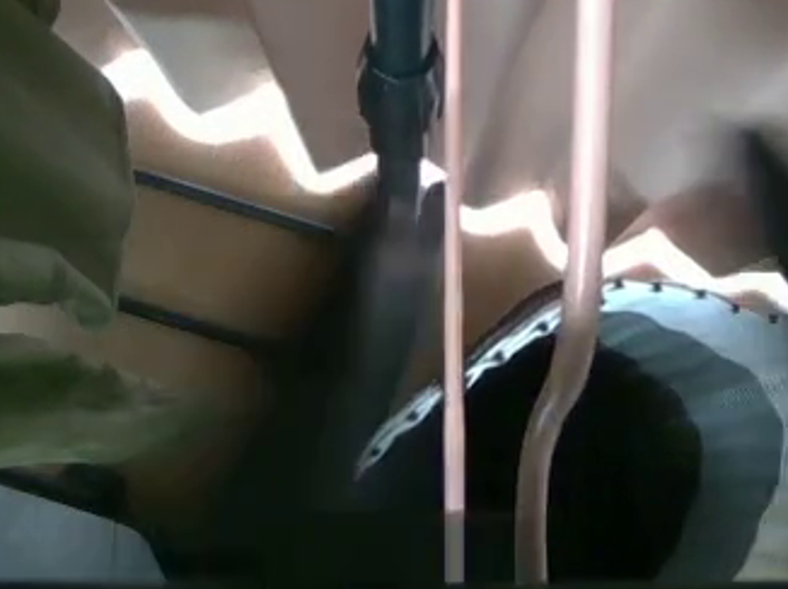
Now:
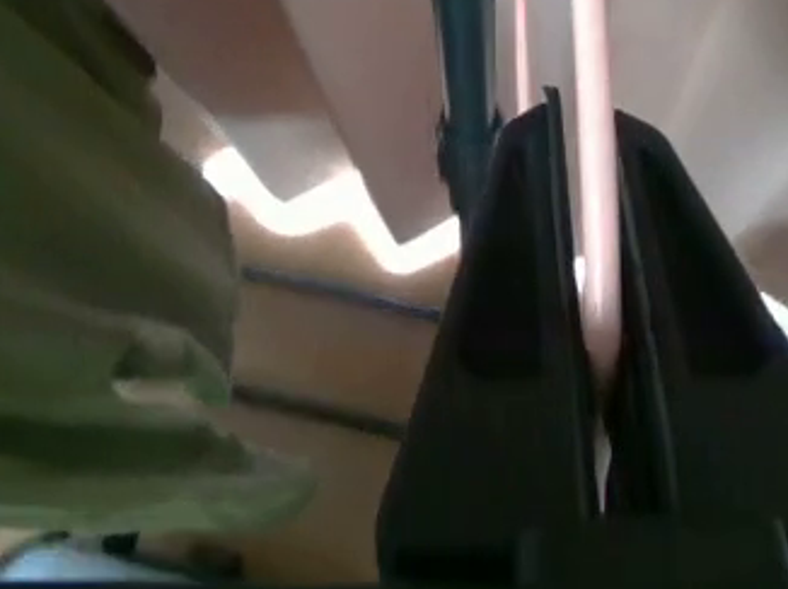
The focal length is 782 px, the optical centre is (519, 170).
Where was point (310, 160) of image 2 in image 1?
[229, 69]
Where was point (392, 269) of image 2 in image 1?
[309, 187]
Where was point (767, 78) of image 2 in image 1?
[726, 39]
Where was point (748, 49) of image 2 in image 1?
[712, 6]
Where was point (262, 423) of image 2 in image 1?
[157, 341]
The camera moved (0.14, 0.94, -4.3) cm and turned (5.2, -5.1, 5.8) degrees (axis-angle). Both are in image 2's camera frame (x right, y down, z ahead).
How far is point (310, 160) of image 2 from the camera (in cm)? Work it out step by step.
Same point in image 1: (229, 69)
Lens distortion: small
Corrected for the turn = (229, 69) rotated by (-5.2, 5.1, -5.8) degrees = (302, 168)
Shift in x = 302 - 310 = -8 px, too small to triangulate
Depth ≈ 103.8 cm
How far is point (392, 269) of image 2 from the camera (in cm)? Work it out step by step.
Same point in image 1: (309, 187)
Lens distortion: small
Corrected for the turn = (309, 187) rotated by (-5.2, 5.1, -5.8) degrees = (387, 275)
Shift in y = 275 - 269 = 6 px, too small to triangulate
Depth ≈ 110.7 cm
